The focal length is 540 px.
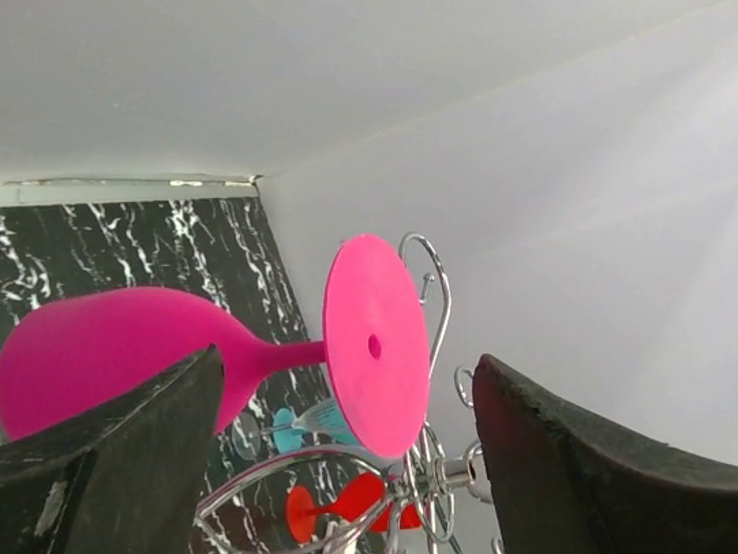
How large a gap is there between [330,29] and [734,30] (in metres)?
0.64

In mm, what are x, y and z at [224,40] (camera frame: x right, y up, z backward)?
(-107, 175, -393)

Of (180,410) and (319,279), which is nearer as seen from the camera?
(180,410)

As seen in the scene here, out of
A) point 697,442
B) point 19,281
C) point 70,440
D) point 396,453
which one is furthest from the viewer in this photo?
point 697,442

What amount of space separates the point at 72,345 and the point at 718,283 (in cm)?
84.9

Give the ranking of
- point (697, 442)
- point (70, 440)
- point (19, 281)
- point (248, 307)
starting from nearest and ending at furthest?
point (70, 440) < point (19, 281) < point (248, 307) < point (697, 442)

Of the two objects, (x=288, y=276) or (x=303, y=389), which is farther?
(x=288, y=276)

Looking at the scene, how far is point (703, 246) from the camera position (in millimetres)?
784

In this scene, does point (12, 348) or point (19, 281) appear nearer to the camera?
point (12, 348)

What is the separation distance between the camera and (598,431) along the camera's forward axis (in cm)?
8.8

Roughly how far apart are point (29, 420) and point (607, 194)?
0.81m

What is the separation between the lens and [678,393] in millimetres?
820

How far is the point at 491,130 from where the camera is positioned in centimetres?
86.0

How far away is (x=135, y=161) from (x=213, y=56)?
22.4cm

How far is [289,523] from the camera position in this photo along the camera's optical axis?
0.69 metres

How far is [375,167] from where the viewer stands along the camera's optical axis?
92.2 centimetres

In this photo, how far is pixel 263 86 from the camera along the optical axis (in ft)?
1.71

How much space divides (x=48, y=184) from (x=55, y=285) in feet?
0.35

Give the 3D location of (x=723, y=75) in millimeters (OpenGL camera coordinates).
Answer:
(497, 282, -764)

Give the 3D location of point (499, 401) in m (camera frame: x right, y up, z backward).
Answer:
(0.028, -0.027, -0.115)

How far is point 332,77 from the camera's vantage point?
22.20 inches

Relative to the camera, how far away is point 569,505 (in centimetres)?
7.8

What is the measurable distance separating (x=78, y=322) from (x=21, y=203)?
0.34 meters
